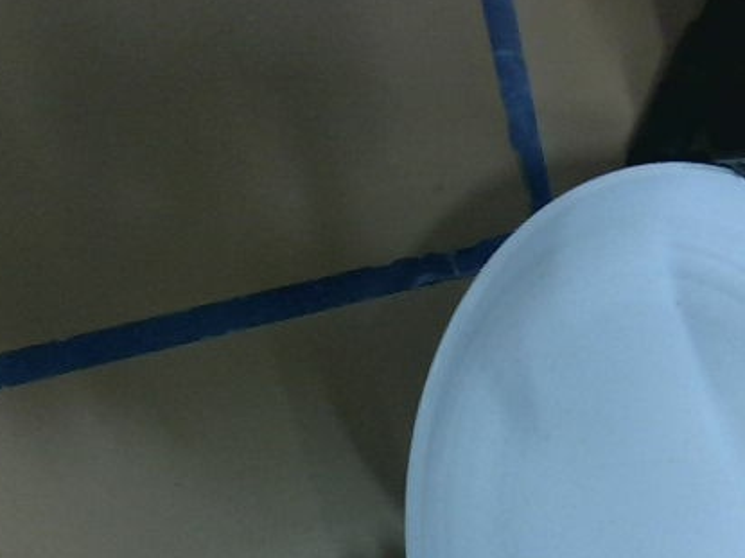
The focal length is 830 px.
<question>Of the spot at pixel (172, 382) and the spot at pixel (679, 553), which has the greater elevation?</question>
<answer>the spot at pixel (679, 553)</answer>
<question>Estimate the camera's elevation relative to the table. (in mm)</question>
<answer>roughly 252 mm</answer>
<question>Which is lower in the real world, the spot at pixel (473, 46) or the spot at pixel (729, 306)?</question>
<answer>the spot at pixel (473, 46)</answer>
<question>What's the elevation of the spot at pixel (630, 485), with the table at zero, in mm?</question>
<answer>roughly 29 mm</answer>
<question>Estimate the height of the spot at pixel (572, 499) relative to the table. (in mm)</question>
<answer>roughly 31 mm</answer>
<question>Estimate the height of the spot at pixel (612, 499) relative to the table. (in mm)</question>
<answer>roughly 30 mm</answer>
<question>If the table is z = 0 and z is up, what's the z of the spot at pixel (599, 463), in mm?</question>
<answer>roughly 29 mm</answer>
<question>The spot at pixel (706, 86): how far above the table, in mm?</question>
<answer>roughly 17 mm</answer>
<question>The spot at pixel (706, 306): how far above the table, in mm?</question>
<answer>roughly 27 mm</answer>
